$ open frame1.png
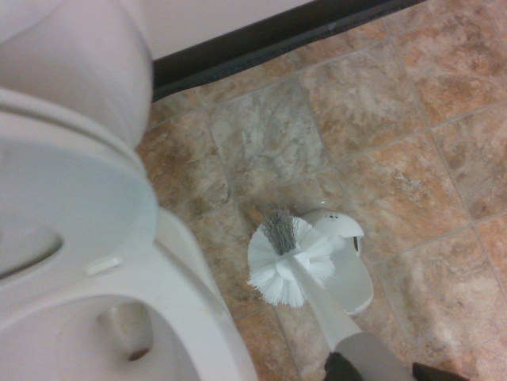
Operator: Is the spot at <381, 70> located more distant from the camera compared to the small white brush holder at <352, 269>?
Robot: yes
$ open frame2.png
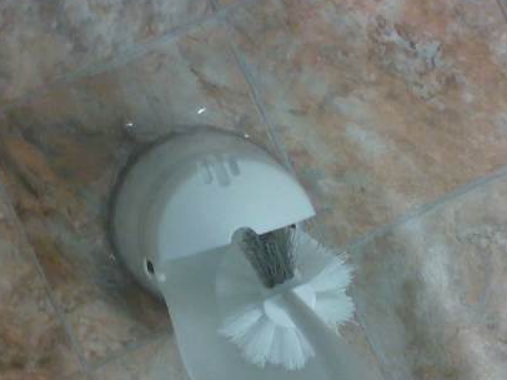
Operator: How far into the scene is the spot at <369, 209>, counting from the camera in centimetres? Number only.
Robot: 57.0
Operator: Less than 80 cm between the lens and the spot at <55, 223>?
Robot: yes
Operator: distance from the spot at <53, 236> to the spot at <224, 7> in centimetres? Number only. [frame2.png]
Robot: 20.8
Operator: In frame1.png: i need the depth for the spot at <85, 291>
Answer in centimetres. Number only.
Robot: 52.7
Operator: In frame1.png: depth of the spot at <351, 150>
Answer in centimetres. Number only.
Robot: 92.6
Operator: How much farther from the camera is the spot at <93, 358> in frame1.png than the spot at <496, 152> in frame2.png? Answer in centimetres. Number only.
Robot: 14.9
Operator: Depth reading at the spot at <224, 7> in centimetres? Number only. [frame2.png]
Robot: 55.6
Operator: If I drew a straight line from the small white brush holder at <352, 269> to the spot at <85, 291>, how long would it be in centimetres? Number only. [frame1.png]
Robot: 44.5
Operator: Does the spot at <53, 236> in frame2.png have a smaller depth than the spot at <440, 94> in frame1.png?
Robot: yes
